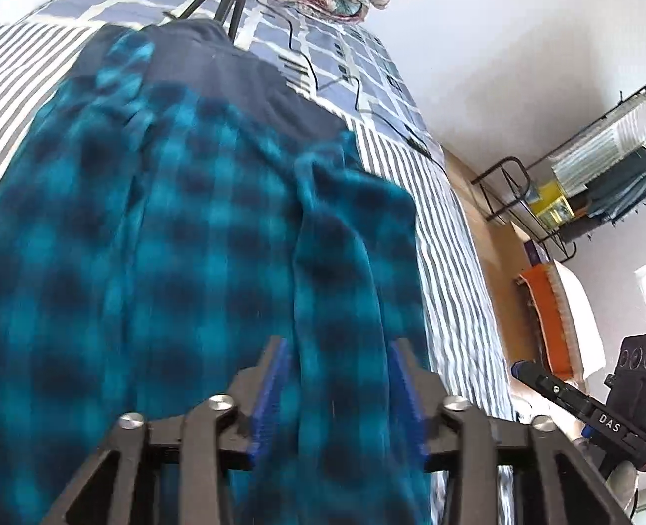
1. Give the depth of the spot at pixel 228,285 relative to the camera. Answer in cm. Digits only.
22
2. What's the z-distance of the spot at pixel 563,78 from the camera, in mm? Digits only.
1185
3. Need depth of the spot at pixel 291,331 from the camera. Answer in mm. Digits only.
233
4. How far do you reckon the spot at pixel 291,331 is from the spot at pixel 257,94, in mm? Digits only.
287
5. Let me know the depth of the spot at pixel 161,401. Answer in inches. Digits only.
6
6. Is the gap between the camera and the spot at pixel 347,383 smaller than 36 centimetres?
yes
